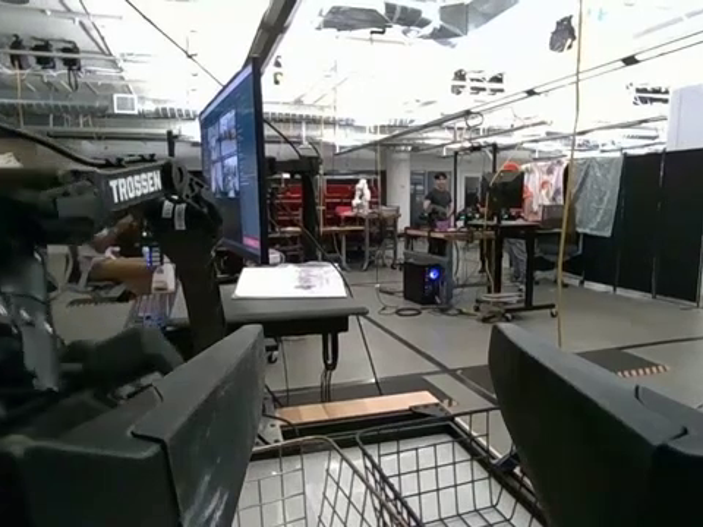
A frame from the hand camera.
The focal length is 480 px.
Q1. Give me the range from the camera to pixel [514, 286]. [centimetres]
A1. Somewhere near 565.1 cm.

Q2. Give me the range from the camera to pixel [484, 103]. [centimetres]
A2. Somewhere near 605.6 cm.

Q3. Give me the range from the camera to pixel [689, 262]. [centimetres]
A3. Somewhere near 529.0 cm.

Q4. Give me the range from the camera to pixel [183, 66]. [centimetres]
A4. Somewhere near 537.7 cm.

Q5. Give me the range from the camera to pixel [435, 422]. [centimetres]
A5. Somewhere near 83.0 cm.

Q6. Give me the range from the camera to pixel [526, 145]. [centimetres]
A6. Somewhere near 618.6 cm.

